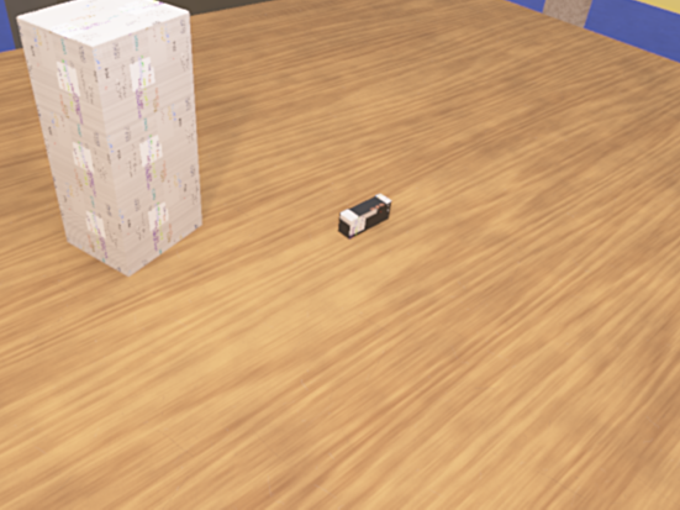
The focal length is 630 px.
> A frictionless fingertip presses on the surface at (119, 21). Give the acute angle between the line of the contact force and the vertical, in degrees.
Roughly 0 degrees.
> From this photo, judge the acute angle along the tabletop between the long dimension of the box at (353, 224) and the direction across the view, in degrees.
Roughly 43 degrees.
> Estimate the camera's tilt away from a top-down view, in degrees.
Roughly 50 degrees.
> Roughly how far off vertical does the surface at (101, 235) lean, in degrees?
Roughly 0 degrees.
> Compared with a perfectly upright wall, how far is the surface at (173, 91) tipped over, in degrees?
Roughly 0 degrees.
